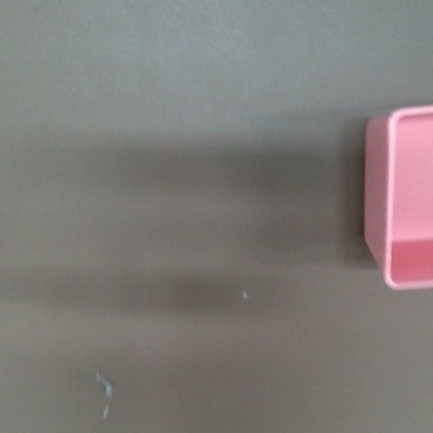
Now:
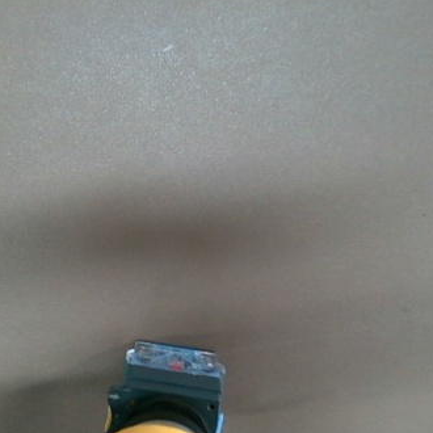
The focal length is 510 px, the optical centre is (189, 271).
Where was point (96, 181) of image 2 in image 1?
out of view
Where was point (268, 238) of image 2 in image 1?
[14, 216]
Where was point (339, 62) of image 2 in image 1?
[61, 142]
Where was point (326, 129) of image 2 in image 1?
[50, 172]
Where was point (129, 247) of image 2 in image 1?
out of view
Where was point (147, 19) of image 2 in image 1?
out of view
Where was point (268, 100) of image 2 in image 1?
[23, 151]
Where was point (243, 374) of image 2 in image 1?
out of view
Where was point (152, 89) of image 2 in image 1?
out of view
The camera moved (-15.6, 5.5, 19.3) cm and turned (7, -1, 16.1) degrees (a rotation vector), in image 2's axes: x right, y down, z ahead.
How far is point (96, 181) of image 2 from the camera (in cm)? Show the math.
In image 1: out of view, so can't triangulate
Depth by eye: about 18.8 cm
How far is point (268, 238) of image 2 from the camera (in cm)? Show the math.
In image 1: (14, 216)
Lens distortion: small
With the camera's turn undone = (14, 216) rotated by (-7, 1, -16.1) degrees = (24, 327)
Parallax in x = 24 - 268 = -244 px
Pixels from centre = 24 - 189 = -165 px
Depth = (focal length * move right - pixels from centre * move ahead) / parallax = (510 * (-15.6) - (-165) * 19.3) / (-244) = (-7956 - (-3184.5)) / (-244) = -4771.5 / (-244) = 19.6 cm
